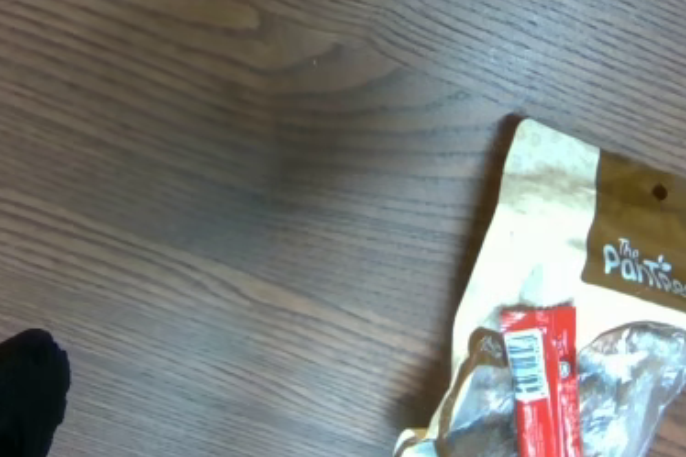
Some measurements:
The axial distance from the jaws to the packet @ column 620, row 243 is 149 millimetres.
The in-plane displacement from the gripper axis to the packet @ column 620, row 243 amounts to 112 millimetres to the right and 80 millimetres down.
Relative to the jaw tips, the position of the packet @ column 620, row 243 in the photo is higher.
